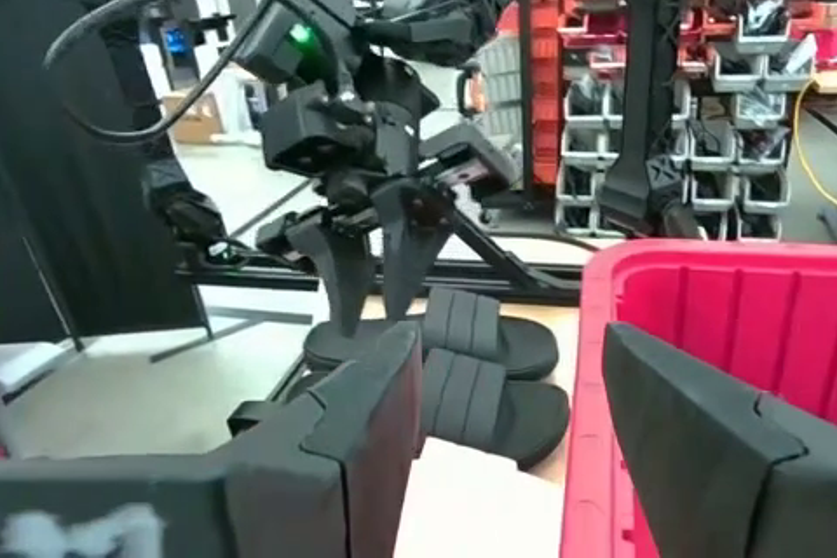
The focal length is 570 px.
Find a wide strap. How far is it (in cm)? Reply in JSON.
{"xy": [462, 314], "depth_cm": 57.2}
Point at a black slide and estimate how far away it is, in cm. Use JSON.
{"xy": [501, 417], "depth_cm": 47.3}
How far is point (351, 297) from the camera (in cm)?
35.9
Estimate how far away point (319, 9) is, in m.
0.363
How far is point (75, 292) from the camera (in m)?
2.107
